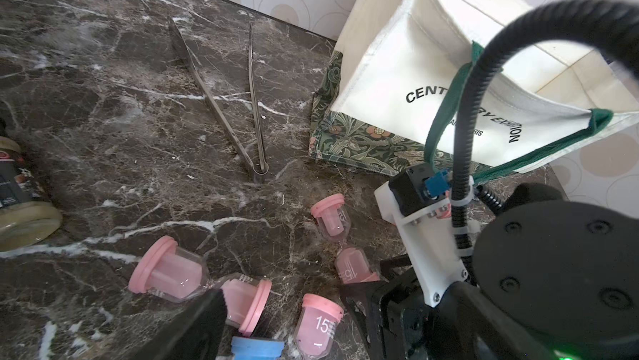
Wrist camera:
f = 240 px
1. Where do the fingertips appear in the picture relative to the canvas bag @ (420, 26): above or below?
below
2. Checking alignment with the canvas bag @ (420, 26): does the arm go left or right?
right
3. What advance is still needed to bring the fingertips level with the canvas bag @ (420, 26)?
~6.5 inches
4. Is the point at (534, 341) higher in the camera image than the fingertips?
no
